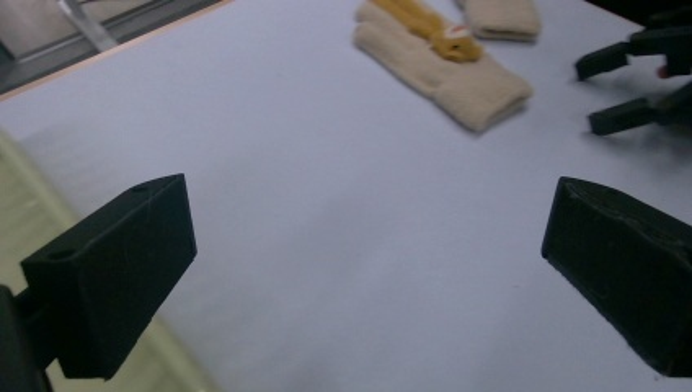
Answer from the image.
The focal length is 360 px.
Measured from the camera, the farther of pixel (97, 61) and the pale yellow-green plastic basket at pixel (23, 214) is pixel (97, 61).
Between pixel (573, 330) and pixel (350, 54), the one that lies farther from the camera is pixel (350, 54).
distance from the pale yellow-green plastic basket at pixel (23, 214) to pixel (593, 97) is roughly 0.480 meters
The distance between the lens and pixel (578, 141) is 0.306 meters.
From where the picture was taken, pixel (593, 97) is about 0.337 meters away.
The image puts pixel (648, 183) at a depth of 0.286 meters.
